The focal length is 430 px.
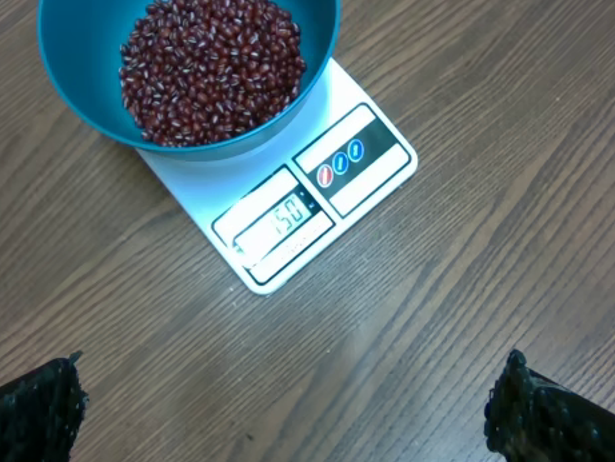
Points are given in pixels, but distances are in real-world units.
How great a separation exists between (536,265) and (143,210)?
0.287 metres

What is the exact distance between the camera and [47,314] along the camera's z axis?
0.978 ft

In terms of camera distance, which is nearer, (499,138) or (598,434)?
(598,434)

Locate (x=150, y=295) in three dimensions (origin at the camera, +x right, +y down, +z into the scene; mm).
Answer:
(-111, 46, 302)

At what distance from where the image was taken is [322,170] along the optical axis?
0.304 metres

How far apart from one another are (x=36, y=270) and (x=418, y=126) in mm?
300

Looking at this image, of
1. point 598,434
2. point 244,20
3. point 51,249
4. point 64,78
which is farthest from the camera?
point 51,249

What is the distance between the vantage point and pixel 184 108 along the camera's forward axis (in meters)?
0.272

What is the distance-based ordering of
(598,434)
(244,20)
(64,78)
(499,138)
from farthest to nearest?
(499,138)
(244,20)
(64,78)
(598,434)

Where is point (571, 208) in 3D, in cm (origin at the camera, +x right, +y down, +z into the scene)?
(19.3, -1.6, 32.1)

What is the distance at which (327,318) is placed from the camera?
302mm

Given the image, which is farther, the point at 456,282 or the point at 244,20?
the point at 456,282

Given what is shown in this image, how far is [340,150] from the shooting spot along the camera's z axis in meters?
0.307

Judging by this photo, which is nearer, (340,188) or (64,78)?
(64,78)

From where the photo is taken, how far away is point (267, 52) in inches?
10.96

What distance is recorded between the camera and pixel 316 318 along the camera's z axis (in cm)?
30.2

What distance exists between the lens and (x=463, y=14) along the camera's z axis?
351 millimetres

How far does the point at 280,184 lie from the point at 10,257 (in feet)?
0.670

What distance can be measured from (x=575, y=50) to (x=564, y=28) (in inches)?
0.79

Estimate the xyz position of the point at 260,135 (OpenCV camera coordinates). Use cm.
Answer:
(-2.5, -5.2, 23.4)

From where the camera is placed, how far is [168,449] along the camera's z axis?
0.928ft

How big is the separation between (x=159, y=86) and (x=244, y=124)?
6.2cm

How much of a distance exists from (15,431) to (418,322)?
265mm
